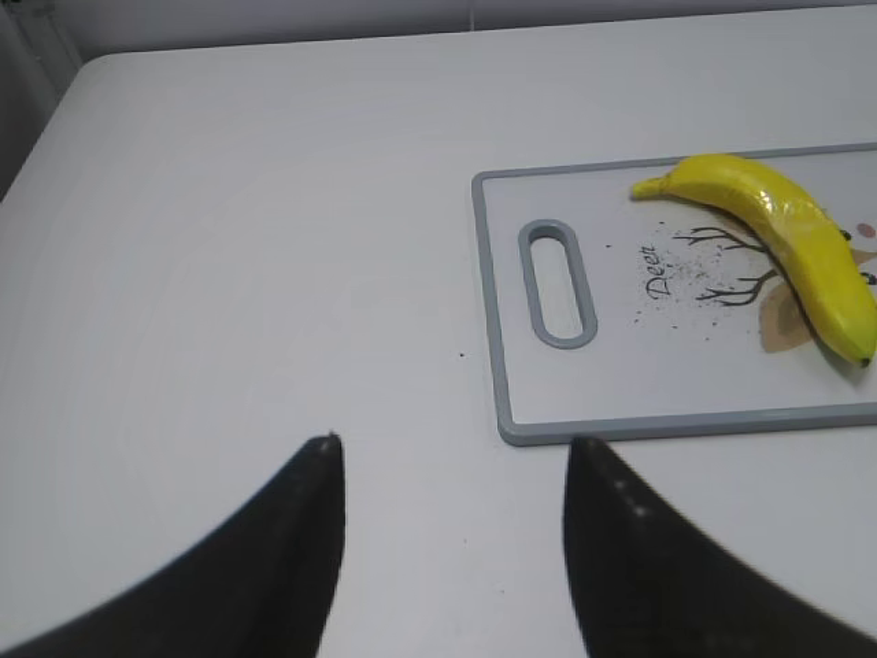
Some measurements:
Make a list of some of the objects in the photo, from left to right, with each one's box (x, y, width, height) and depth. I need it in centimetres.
gray cutting board: [473, 144, 404, 302]; 41.5 cm
yellow banana: [632, 155, 245, 211]; 40.9 cm

